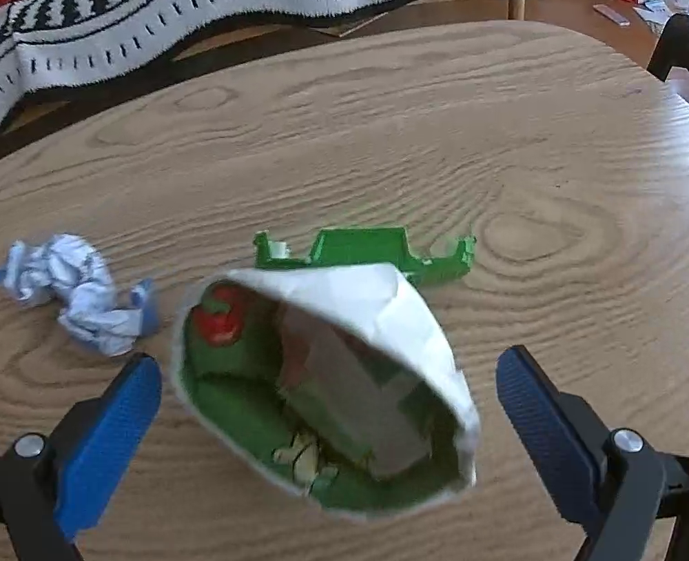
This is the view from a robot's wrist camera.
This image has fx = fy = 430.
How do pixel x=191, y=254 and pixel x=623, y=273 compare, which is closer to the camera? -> Should be pixel x=623, y=273.
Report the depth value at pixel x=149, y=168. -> The camera is 22.9 cm from pixel x=149, y=168.
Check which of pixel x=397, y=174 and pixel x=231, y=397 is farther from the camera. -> Pixel x=397, y=174 is the farther one.
